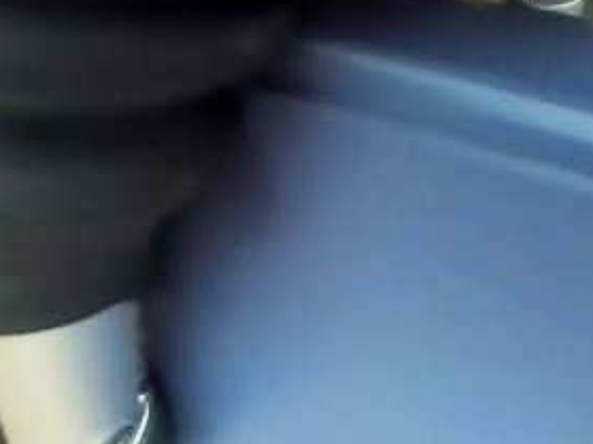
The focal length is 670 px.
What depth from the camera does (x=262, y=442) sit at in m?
0.09

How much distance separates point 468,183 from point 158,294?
4.9cm

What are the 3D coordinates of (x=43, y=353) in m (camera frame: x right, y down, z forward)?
(-0.028, 0.015, 0.081)

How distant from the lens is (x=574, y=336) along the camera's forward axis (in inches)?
2.51

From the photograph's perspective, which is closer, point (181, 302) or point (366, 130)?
point (366, 130)

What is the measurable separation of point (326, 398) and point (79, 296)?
0.102ft

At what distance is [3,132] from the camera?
0.205 feet

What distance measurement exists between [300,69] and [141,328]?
45 mm

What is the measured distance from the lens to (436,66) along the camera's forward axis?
0.210 feet

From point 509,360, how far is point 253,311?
0.03 metres

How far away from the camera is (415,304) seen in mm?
72

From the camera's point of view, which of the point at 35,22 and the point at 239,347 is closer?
the point at 35,22

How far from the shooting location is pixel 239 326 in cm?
8.9

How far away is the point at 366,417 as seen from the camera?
0.265 ft

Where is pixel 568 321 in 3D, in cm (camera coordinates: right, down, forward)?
(2.7, 1.0, 6.4)

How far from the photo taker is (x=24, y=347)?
0.08 meters
